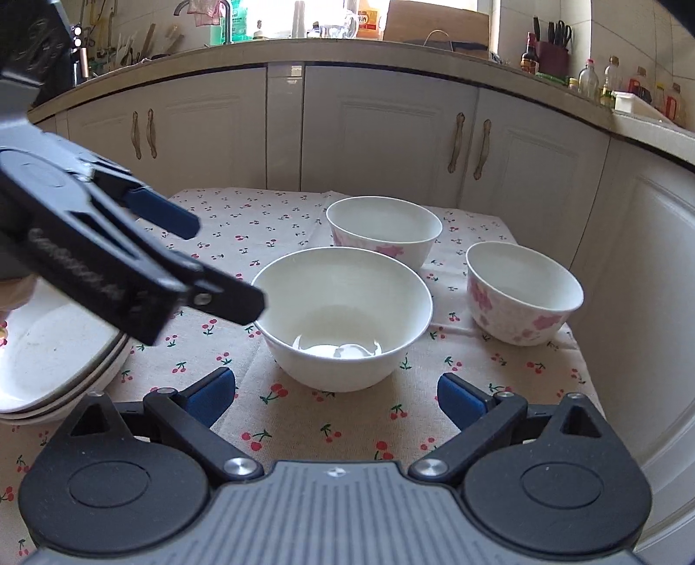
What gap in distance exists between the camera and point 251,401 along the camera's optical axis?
191mm

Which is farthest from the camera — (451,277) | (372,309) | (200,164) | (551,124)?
(200,164)

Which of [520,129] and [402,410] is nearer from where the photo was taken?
[402,410]

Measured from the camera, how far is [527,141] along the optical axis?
58.0cm

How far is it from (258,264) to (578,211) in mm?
797

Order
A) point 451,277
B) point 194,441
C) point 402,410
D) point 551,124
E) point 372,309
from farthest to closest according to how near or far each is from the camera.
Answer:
point 551,124 > point 451,277 > point 372,309 > point 402,410 > point 194,441

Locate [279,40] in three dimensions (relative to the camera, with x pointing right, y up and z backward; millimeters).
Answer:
(-118, 531, -503)

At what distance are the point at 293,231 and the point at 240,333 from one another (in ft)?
0.61

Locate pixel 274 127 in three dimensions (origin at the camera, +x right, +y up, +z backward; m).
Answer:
(-0.146, 0.397, -0.672)

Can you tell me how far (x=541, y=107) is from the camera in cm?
52.2

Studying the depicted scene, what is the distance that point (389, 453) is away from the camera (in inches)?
6.53

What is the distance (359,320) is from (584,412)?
18.1 cm

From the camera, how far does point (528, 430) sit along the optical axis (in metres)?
0.07

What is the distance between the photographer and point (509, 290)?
281 mm

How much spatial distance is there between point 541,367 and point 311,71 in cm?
69.4

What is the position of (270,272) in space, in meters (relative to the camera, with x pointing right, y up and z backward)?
(-0.045, 0.017, -0.216)

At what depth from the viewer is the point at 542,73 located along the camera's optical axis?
724 mm

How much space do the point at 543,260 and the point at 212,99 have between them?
2.522 feet

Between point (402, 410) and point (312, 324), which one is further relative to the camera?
point (312, 324)

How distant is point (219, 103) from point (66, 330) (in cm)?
65.7

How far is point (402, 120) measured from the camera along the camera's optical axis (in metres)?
0.62

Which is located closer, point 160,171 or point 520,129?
point 520,129

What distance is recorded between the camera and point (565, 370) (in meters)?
0.21
